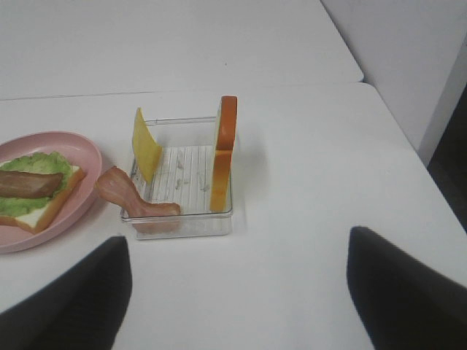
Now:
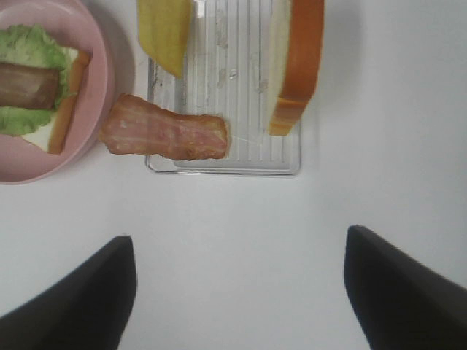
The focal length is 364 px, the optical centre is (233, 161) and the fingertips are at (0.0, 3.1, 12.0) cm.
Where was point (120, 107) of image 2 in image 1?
[111, 172]
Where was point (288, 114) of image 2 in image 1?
[222, 166]
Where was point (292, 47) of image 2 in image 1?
[221, 125]
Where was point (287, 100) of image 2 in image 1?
[220, 150]
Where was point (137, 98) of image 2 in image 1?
[123, 172]
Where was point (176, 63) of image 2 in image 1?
[148, 173]
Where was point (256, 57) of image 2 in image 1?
[202, 173]
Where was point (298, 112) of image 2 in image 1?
[227, 161]
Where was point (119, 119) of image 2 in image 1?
[110, 178]
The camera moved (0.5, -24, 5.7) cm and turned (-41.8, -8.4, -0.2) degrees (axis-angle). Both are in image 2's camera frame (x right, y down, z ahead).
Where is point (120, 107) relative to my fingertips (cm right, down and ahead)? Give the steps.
Same point in image 1: (111, 172)
Lens distortion: small
Without the rotation = (111, 172) rotated by (41.8, 8.4, 0.2) degrees = (144, -139)
Shift in y = -139 - 107 = -246 px
Pixels from centre = -139 - 161 = -300 px
Depth = (focal length * move down - pixels from centre * move ahead) / shift = (364 * (-24) - (-300) * 5.7) / (-246) = (-8736 - (-1710)) / (-246) = -7026 / (-246) = 28.6 cm
Right of the camera = (x - centre x) * depth / focal length = (120 - 233) * 28.6 / 364 = -8.9 cm
Down from the camera = (y - centre y) * depth / focal length = (107 - 161) * 28.6 / 364 = -4.2 cm
From the fingertips = (right, down, depth) - fingertips = (-8.9, -4.2, 28.6) - (0.0, 3.1, 12.0) = (-8.9, -7.3, 16.6) cm
Between the fingers? no
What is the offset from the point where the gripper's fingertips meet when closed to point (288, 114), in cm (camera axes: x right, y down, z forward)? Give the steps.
Same point in image 1: (222, 166)
Lens distortion: small
Without the rotation = (222, 166) rotated by (41.8, 8.4, 0.2) degrees = (284, -158)
Shift in y = -158 - 114 = -272 px
Pixels from centre = -158 - 161 = -319 px
Depth = (focal length * move down - pixels from centre * move ahead) / shift = (364 * (-24) - (-319) * 5.7) / (-272) = (-8736 - (-1818.3)) / (-272) = -6917.7 / (-272) = 25.4 cm
Right of the camera = (x - centre x) * depth / focal length = (288 - 233) * 25.4 / 364 = 3.8 cm
Down from the camera = (y - centre y) * depth / focal length = (114 - 161) * 25.4 / 364 = -3.3 cm
From the fingertips = (right, down, depth) - fingertips = (3.8, -3.3, 25.4) - (0.0, 3.1, 12.0) = (3.8, -6.4, 13.4) cm
Between the fingers? no
